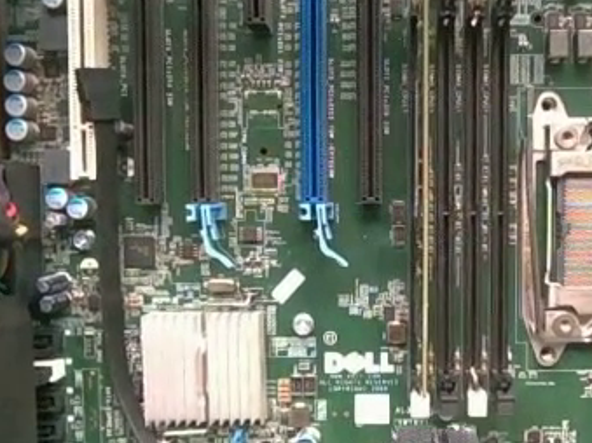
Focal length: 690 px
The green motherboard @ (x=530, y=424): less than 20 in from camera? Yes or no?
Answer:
Yes
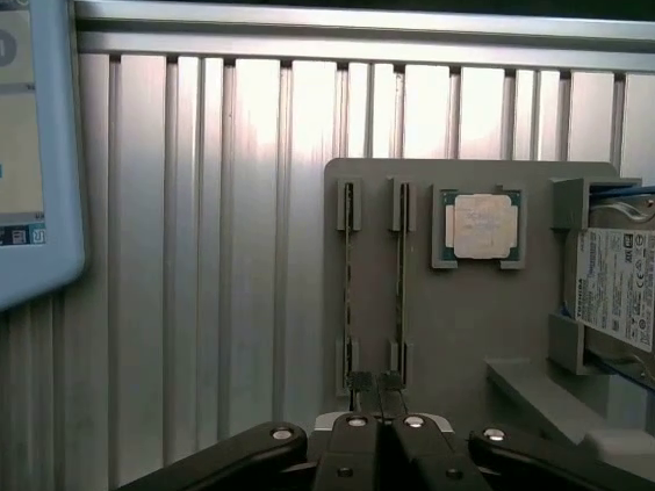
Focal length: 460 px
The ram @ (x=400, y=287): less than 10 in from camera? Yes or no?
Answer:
No
